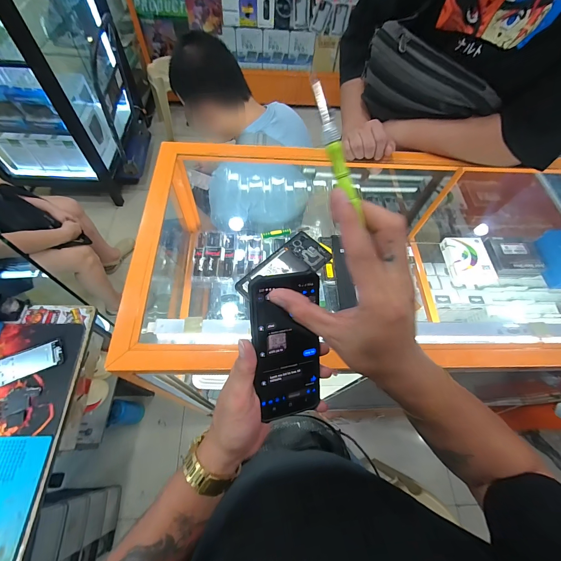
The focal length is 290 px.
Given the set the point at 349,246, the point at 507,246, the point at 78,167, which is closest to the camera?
the point at 349,246

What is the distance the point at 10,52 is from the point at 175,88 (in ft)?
5.03

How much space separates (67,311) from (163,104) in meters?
1.72

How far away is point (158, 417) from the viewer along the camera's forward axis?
1.31 m

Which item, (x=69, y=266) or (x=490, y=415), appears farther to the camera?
(x=69, y=266)

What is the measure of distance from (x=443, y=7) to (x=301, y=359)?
0.70 m

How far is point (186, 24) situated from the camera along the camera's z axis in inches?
76.35

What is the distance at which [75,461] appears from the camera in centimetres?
118.5

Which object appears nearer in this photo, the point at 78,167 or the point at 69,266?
the point at 69,266

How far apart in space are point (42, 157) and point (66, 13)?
74.7cm

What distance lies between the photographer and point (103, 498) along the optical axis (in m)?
1.06

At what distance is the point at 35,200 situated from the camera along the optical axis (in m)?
1.12

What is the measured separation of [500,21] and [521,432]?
161.1 cm

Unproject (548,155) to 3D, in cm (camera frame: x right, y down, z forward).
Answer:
(53.3, -24.7, 57.5)

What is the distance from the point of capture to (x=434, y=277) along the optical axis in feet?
2.88

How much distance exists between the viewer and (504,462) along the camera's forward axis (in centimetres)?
28.4

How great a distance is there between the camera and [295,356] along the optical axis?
0.29 m

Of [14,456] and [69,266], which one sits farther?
[69,266]

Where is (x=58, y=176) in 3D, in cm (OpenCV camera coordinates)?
(-135.7, -63.5, 177.1)

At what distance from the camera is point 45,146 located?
5.248ft

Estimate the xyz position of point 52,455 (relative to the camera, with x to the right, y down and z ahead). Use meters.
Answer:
(-0.516, 0.396, 0.654)

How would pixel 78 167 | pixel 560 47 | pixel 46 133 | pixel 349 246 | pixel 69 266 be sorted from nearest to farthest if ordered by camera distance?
pixel 349 246 < pixel 560 47 < pixel 69 266 < pixel 46 133 < pixel 78 167

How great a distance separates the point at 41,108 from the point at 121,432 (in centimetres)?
156.1
